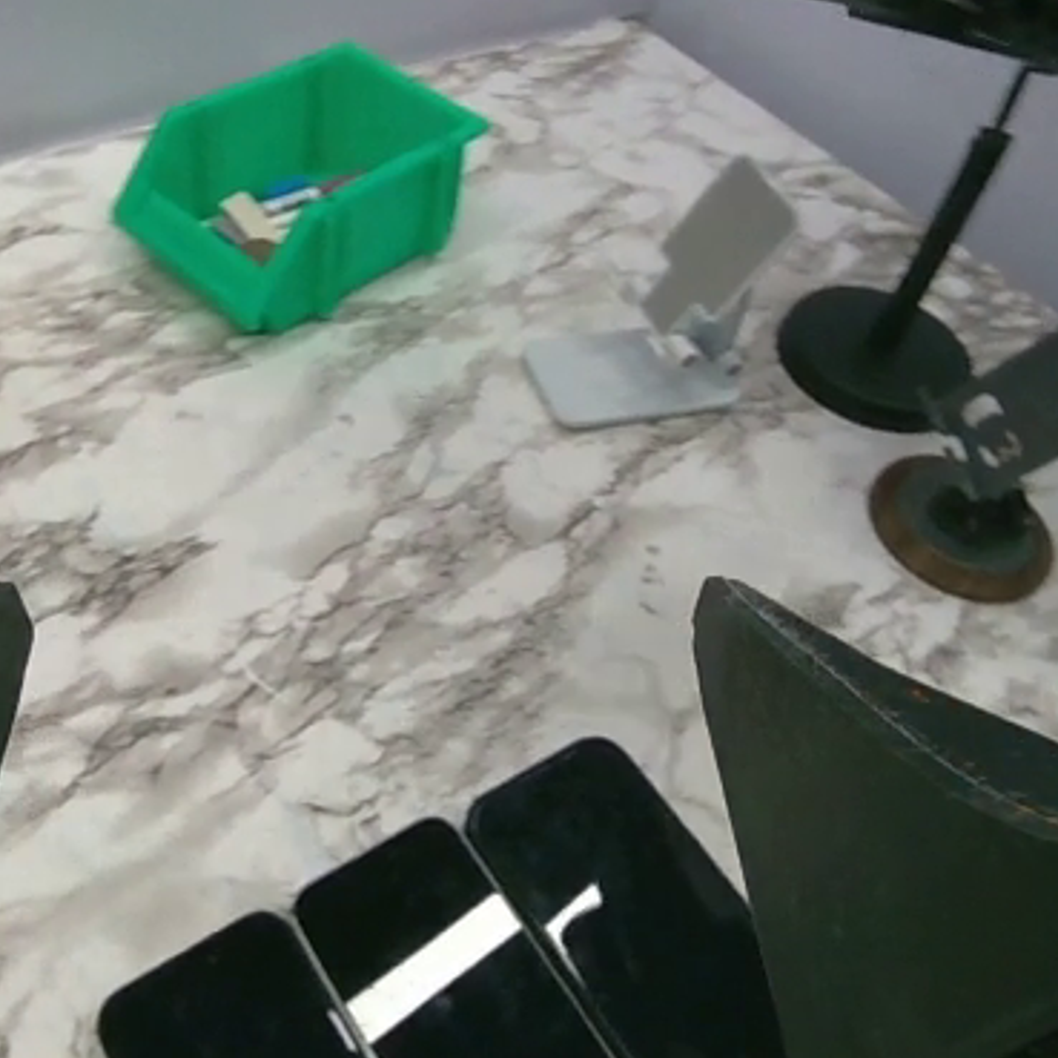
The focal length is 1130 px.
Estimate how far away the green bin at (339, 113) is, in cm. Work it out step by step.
Real size ≈ 16.2 cm
Edge pixels: (169, 110), (418, 257)
Size in pixels = √((418 − 169)² + (257 − 110)²) = 289 px
Depth = focal length × real size / size in pixels = 1130 × 16.2 / 289 = 63.3 cm
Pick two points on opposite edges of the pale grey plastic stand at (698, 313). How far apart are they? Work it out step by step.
Real size ≈ 14.9 cm
Edge pixels: (572, 428), (795, 226)
Size in pixels = √((795 − 572)² + (428 − 226)²) = 301 px
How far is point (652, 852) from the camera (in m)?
0.426
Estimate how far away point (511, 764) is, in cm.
45.6
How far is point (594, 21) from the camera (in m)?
0.921
